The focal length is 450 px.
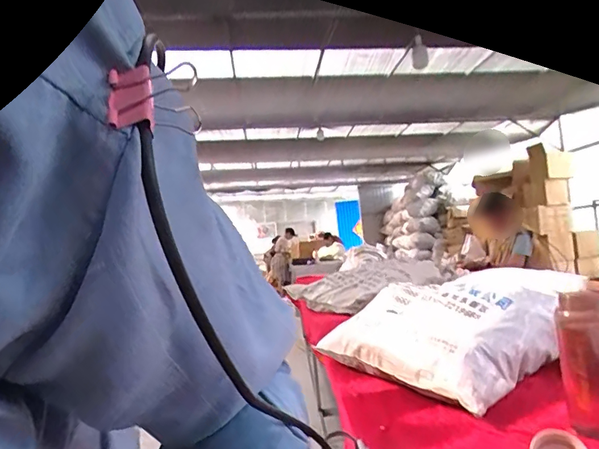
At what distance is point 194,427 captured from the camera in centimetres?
21.9

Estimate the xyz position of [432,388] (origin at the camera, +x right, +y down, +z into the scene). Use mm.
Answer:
(263, 324, 882)

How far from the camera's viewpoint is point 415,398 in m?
0.970

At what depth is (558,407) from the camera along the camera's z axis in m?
0.848

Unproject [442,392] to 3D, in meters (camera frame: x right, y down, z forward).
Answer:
(0.274, 0.322, 0.854)

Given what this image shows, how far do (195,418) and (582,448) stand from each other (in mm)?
597

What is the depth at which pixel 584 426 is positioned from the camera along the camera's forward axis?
76.9 centimetres

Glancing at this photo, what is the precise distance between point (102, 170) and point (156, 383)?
8.9 cm

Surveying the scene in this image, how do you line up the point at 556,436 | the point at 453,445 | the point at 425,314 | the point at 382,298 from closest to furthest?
the point at 556,436, the point at 453,445, the point at 425,314, the point at 382,298

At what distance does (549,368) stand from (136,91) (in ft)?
3.637

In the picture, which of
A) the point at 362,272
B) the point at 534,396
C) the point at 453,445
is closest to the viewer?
the point at 453,445

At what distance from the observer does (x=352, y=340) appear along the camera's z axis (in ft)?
3.774

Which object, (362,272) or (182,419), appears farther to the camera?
(362,272)

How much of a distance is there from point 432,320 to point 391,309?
129 millimetres

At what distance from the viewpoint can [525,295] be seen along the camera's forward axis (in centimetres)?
109.6

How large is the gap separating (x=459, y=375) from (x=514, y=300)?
26.1cm

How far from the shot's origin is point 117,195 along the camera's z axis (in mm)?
144

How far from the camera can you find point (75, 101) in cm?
14.4

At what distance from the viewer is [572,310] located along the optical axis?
727 mm

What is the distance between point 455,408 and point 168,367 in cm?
83.7

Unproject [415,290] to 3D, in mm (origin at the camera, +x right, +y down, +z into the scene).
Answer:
(295, 167, 1131)

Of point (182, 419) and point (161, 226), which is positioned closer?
point (161, 226)

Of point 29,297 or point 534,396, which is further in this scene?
point 534,396
